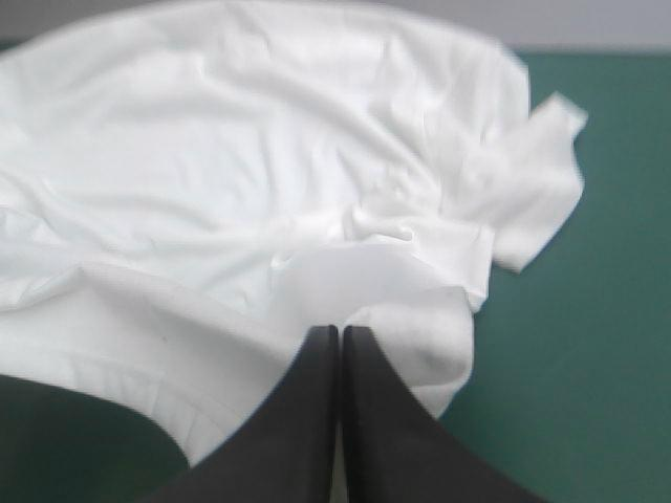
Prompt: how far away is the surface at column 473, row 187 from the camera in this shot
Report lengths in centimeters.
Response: About 38 cm.

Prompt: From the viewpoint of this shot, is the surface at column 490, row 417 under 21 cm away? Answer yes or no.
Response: No.

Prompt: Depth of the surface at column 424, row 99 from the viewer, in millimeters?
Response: About 425 mm.

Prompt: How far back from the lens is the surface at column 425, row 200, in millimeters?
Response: About 388 mm.

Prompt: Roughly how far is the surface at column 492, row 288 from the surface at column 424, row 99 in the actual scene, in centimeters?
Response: About 17 cm.

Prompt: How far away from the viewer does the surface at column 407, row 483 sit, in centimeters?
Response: About 6 cm.

